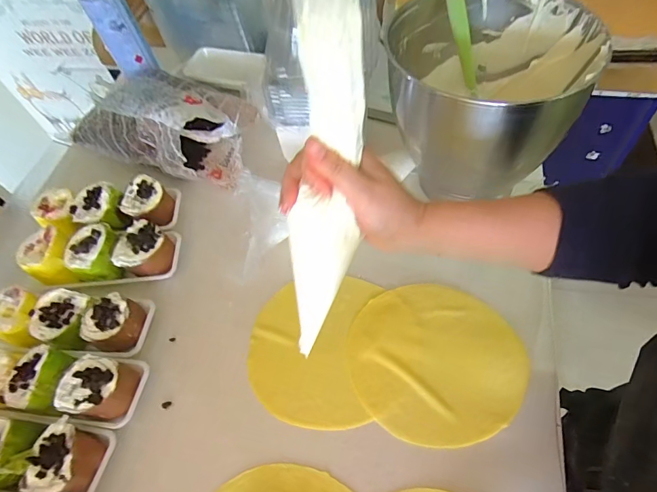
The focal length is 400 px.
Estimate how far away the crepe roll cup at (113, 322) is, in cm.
49.2
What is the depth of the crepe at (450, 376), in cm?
49.8
